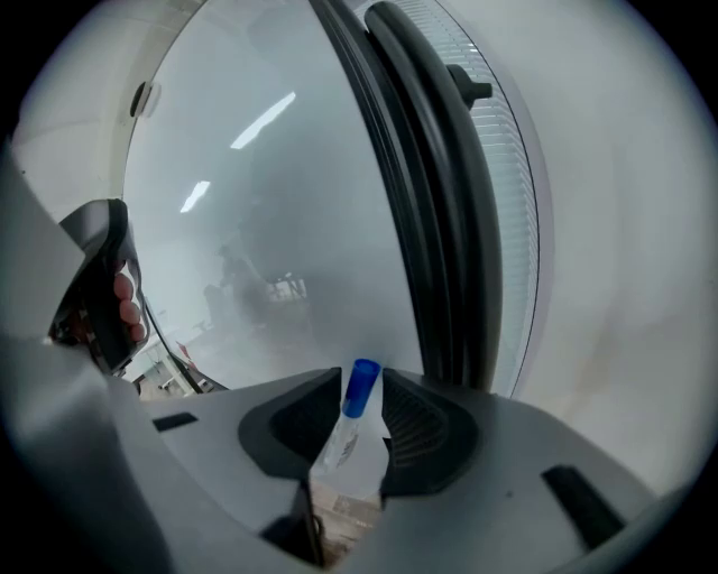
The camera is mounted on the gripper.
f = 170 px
which one closer to camera, the spot at (231, 266) or the spot at (412, 223)?
Answer:
The spot at (412, 223).
Is the camera more than 0.2 meters away from the spot at (355, 380)?
Answer:
No.
From this vantage point, how far off is the spot at (404, 159) in m?
Answer:
Around 0.061 meters.
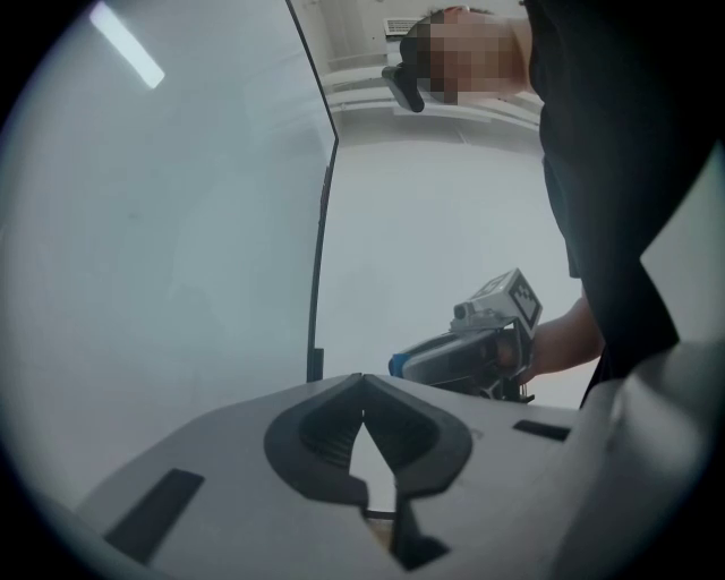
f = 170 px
which one closer to camera, the spot at (522, 283) or the spot at (513, 358)?
Answer:
The spot at (513, 358).
Is the camera more than 1.5 meters away from the spot at (340, 344)?
Answer:
No.
From this vantage point, how far off is the spot at (410, 418) in m?
Answer:
Around 0.065 meters.
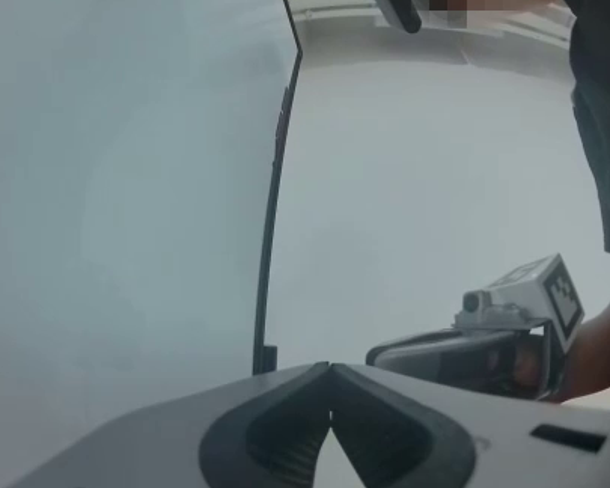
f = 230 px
which one closer to camera, the spot at (360, 143) or the spot at (401, 280)?
Answer:
The spot at (401, 280).
Is the camera more than 0.5 meters away from the spot at (390, 76)?
Answer:
Yes.
From this vantage point, how far off is the spot at (139, 384) in m?
Answer:
Around 0.162 meters.
